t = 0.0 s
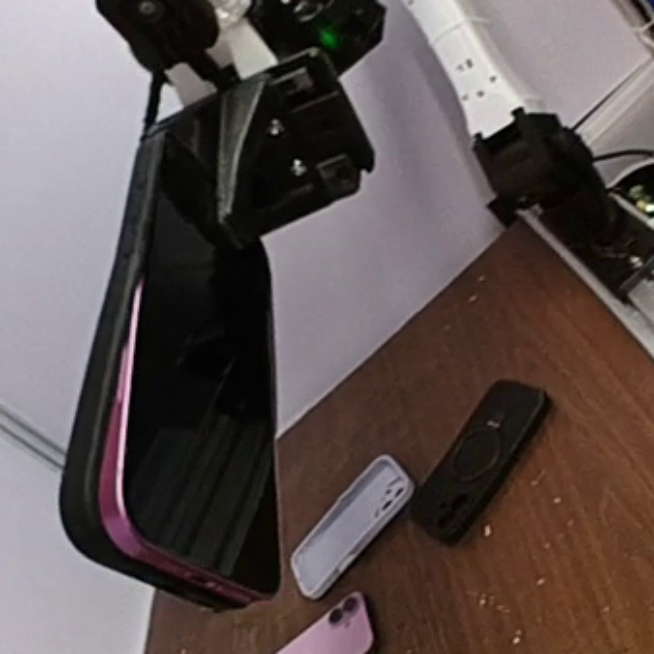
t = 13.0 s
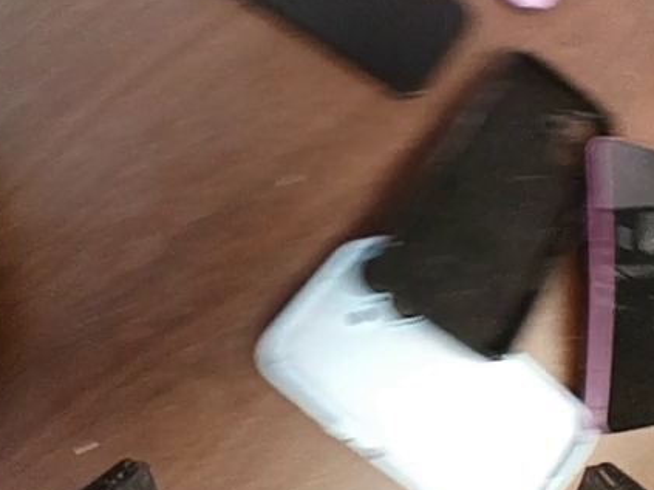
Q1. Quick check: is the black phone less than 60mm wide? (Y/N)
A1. N.

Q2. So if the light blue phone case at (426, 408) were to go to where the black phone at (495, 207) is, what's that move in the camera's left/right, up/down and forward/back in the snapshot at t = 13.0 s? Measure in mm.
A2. 35mm to the right / 91mm up / 21mm forward.

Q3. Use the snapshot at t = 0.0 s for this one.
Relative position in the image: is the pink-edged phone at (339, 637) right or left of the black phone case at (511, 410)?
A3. Left.

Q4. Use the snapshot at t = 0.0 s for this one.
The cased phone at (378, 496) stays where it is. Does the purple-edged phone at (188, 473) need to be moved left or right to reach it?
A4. Right.

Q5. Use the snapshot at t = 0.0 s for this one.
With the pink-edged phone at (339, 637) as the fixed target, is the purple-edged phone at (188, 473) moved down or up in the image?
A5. Down.

